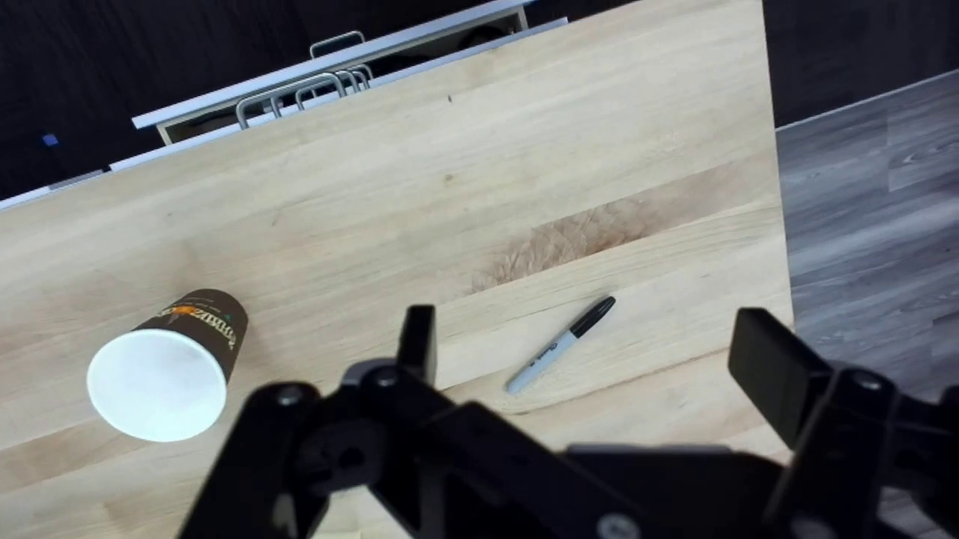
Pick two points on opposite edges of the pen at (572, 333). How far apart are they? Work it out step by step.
Physical size ~ 13.7 cm
Edge pixels: (508, 392), (613, 296)
Size in pixels = sqrt((613 - 508)**2 + (392 - 296)**2) = 142 px
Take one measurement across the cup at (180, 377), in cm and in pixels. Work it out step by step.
Physical size ~ 8.7 cm
Edge pixels: (146, 321), (210, 426)
Size in pixels = sqrt((210 - 146)**2 + (426 - 321)**2) = 123 px
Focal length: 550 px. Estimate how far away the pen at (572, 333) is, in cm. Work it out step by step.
Distance = focal length * physical size / size in pixels = 550 * 13.7 / 142 = 53.1 cm
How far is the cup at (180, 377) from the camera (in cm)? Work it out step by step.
Distance = focal length * physical size / size in pixels = 550 * 8.7 / 123 = 38.9 cm
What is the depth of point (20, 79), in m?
1.140
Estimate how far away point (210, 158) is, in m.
0.438
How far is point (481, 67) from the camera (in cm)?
43.9
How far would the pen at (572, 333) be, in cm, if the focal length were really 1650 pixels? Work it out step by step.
Distance = focal length * physical size / size in pixels = 1650 * 13.7 / 142 = 159.2 cm
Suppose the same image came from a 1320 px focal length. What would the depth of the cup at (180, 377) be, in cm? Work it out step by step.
Distance = focal length * physical size / size in pixels = 1320 * 8.7 / 123 = 93.4 cm
